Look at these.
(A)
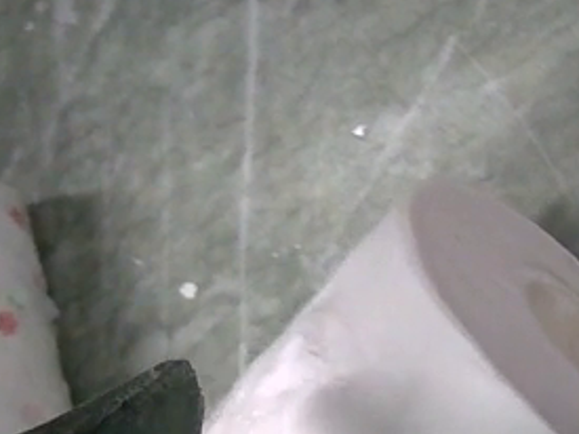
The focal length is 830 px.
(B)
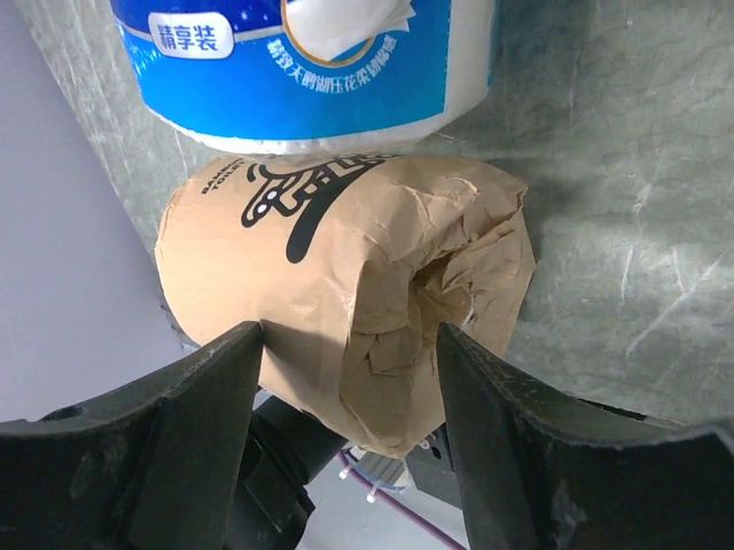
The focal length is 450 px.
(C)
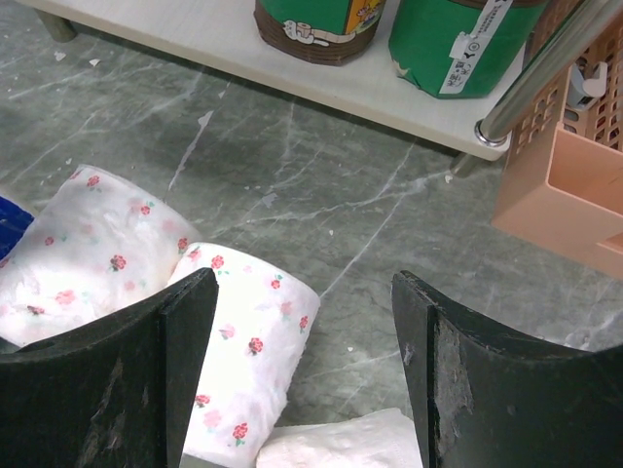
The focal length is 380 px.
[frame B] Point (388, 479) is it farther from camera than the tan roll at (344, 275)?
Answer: yes
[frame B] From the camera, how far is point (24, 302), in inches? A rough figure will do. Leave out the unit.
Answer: 17
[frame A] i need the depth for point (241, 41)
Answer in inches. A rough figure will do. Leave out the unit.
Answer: 13
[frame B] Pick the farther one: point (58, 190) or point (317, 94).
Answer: point (58, 190)
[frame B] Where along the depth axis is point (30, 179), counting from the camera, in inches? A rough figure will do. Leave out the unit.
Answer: 17
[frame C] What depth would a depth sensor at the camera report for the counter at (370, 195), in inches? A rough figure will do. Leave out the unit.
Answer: 15
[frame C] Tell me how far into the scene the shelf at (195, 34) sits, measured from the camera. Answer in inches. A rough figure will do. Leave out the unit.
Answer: 14
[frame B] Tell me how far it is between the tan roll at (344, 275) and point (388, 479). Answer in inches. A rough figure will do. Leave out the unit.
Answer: 12
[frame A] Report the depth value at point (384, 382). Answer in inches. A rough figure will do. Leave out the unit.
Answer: 6
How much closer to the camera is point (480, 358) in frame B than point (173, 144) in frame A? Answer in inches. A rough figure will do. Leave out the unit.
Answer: 9
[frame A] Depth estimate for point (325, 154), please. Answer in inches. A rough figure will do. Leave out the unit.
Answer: 12
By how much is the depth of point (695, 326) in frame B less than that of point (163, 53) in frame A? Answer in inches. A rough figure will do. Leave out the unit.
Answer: 8
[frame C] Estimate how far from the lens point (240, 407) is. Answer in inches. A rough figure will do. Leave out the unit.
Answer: 8
